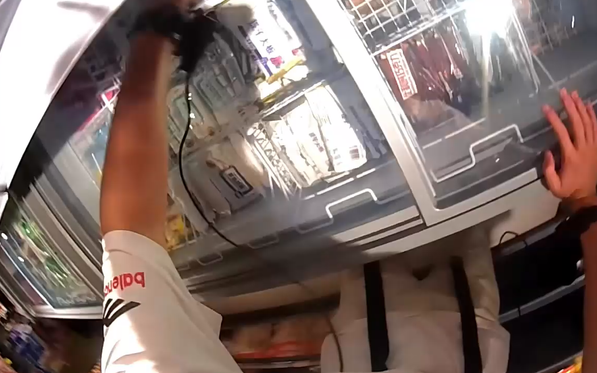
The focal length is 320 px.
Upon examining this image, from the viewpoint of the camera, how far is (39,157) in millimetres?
673

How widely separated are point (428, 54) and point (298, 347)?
1571 mm

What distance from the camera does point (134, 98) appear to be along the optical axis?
255 mm

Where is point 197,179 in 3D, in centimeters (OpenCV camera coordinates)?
(-26.0, -1.4, 79.8)

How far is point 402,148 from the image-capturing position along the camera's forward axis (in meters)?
0.41

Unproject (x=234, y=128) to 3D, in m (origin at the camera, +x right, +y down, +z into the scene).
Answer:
(-0.144, -0.128, 0.699)

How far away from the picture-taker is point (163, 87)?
28.4 cm

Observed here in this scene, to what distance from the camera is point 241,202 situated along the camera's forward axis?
82.1cm

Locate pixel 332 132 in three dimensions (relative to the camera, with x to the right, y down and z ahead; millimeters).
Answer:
(64, -103, 603)

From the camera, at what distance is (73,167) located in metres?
0.76

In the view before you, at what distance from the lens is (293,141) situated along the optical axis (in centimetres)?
64.7

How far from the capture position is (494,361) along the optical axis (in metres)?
0.41

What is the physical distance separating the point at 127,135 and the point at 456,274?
24.51 inches

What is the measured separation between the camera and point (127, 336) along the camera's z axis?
203 mm

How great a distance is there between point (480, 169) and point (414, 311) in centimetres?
27.2
